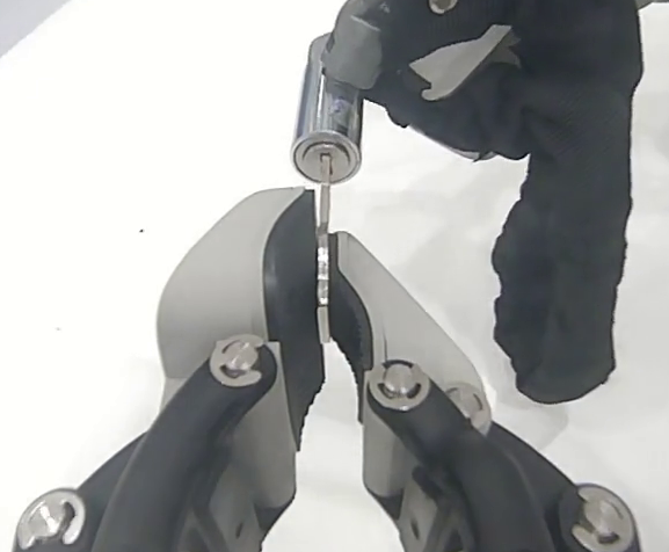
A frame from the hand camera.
- Not the pixel distance, the real one: how far is the black fabric sleeve seen at (566,203) from the keyhole seen at (326,166)?
- 7.7 cm
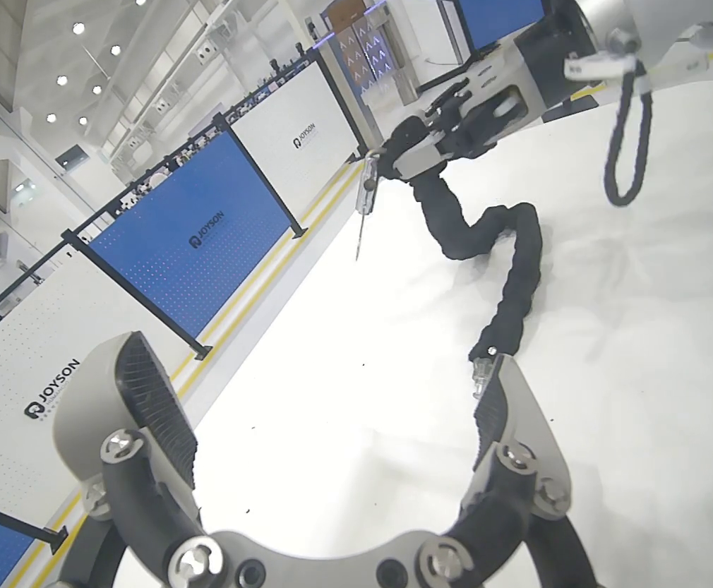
- Not the pixel distance, the real one: how far is point (390,417) from point (336,154)?
- 354.8 cm
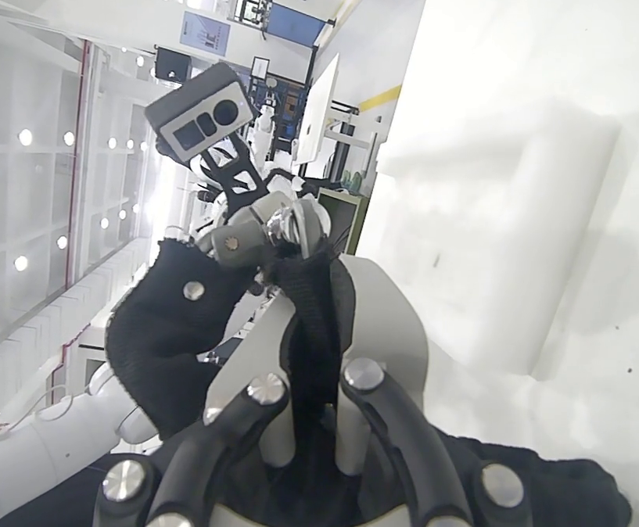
- Not the pixel distance, the real one: how far is point (634,48) from point (222,475)?
- 29.4 cm
